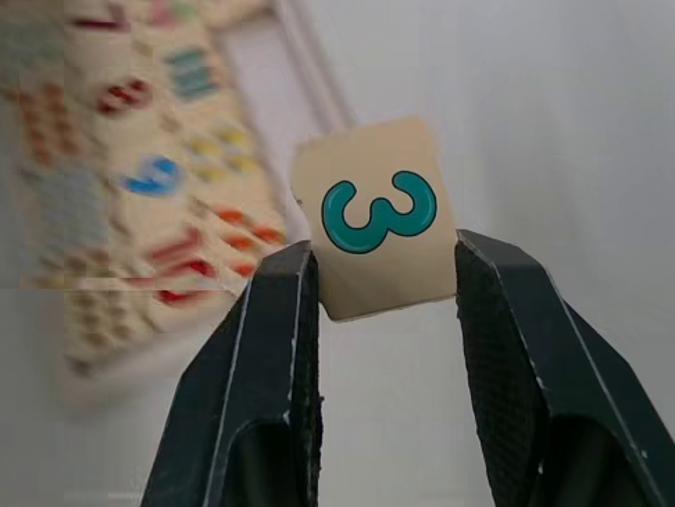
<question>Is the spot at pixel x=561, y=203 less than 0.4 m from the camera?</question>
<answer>Yes</answer>
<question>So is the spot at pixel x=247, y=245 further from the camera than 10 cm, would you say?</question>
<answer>Yes</answer>
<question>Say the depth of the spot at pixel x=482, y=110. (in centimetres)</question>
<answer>Roughly 22 cm from the viewpoint.</answer>
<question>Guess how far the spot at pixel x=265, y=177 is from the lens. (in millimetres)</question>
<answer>That's 205 mm.</answer>
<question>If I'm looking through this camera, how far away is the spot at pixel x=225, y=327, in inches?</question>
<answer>I'd estimate 3 in.</answer>
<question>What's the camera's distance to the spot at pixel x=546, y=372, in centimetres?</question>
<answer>Close to 6 cm.</answer>
